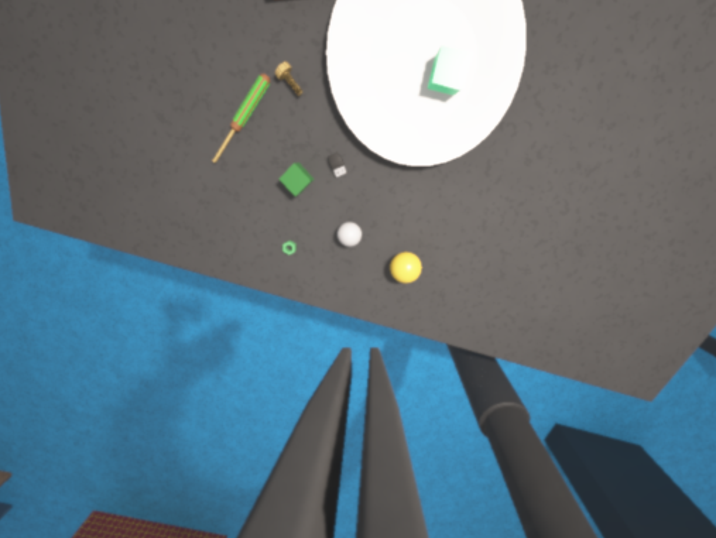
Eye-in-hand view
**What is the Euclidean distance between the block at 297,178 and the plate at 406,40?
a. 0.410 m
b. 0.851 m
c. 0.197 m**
c.

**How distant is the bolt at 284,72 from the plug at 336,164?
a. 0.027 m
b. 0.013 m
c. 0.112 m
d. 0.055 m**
c.

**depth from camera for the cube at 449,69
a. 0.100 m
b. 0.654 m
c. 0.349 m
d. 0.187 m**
c.

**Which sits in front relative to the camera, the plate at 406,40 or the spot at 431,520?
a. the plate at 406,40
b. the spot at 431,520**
a.

